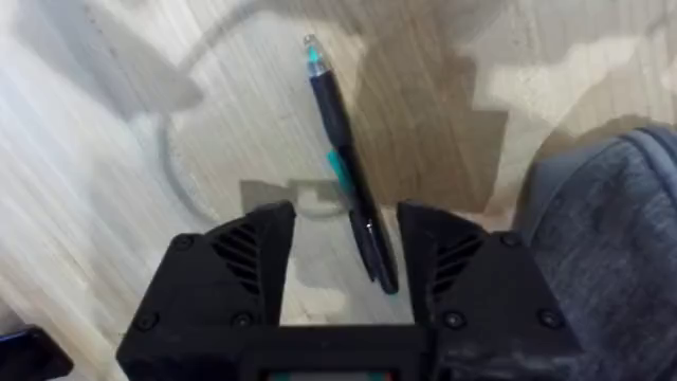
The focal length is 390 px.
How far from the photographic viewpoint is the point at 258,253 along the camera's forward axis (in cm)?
15.3

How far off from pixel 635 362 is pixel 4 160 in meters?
0.32

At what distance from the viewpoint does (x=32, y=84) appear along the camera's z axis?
0.20 metres

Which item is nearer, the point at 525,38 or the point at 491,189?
the point at 525,38

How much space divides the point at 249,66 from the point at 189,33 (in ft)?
0.10

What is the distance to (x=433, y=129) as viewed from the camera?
18.4cm

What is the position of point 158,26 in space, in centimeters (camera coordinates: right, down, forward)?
(-8.6, -7.3, 17.9)

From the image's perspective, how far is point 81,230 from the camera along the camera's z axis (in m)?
0.24

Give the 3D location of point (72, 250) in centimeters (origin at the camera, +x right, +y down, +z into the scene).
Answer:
(-17.3, 4.2, 24.8)

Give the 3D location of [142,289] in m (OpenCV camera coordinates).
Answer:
(-0.133, 0.069, 0.256)

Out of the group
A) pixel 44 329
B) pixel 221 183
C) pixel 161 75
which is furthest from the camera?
pixel 44 329

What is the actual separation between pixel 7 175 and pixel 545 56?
0.967 ft

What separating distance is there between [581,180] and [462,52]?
7.3cm

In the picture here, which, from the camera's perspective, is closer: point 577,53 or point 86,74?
point 577,53

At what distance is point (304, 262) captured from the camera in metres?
0.23

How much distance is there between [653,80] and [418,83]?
9.8 centimetres

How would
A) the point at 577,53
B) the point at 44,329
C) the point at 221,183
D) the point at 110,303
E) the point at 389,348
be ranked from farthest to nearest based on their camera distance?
1. the point at 44,329
2. the point at 110,303
3. the point at 221,183
4. the point at 577,53
5. the point at 389,348

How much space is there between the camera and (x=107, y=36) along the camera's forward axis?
184 millimetres

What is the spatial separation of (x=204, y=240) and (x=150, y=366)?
5.4 cm

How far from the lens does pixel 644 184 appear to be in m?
0.14

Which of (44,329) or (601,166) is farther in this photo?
(44,329)

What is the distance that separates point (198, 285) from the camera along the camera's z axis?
124mm

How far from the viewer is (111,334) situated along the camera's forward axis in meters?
0.28
